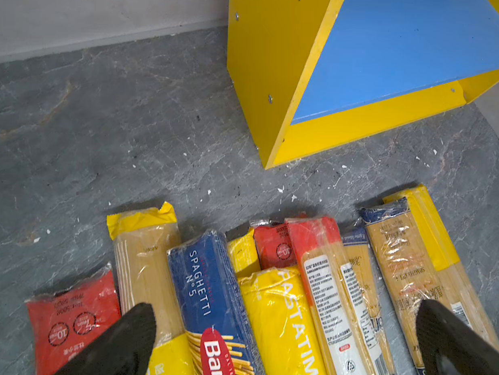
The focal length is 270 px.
Q1. Along the viewing direction, how far away is the yellow Pastatime bag @ (272, 290) in mm? Number only.
A1. 337

Q2. Approach-axis distance from fingertips to the white label @ (350, 281), please. I need it in mm. Number only.
A2. 192

Q3. Need to know: does aligning with the yellow Pastatime bag @ (272, 290) require a leftward move of the jaws?
A3. yes

Q4. Find the left/right offset of the white label @ (350, 281) relative to the tips of the gripper. I need it in mm. Number only. Use signs: + is left.
A4. -86

Q5. What's the range from the camera to the red-ended bag @ (73, 315) in mm? Number only.
A5. 298

